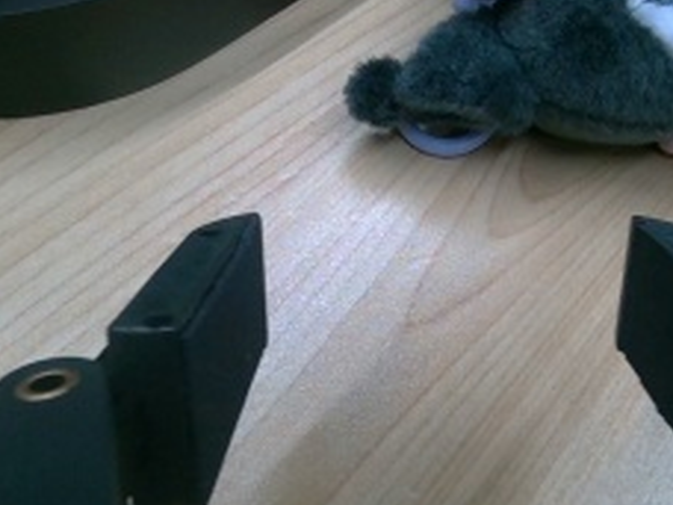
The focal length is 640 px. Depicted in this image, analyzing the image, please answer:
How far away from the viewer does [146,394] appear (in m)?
0.069

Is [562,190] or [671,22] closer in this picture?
[671,22]

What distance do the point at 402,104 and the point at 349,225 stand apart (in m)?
0.031

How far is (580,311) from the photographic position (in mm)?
137

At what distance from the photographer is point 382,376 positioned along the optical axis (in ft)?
0.428

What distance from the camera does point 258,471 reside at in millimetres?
121

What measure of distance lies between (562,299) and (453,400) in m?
0.034

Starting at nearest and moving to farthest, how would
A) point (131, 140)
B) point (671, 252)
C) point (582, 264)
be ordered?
1. point (671, 252)
2. point (582, 264)
3. point (131, 140)

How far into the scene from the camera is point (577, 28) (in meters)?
0.129

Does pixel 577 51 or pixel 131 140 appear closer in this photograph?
pixel 577 51

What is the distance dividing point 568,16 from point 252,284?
8.9cm

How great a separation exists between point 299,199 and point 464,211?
0.130 feet

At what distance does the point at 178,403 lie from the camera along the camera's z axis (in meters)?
0.069

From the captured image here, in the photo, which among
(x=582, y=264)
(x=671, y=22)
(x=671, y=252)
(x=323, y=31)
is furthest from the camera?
(x=323, y=31)

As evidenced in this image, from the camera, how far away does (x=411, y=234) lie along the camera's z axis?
0.486 feet

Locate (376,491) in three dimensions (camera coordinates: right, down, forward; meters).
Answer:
(0.008, 0.044, 0.119)

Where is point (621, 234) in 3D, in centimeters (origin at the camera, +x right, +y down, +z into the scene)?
(6.8, -0.4, 14.8)

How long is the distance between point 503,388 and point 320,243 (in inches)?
2.01

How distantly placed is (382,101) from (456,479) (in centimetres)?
8.3

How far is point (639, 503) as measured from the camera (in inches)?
4.59

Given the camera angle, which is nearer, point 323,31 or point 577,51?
point 577,51

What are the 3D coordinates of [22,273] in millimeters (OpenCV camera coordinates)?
(-68, 4, 144)

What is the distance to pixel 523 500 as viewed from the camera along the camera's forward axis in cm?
11.7
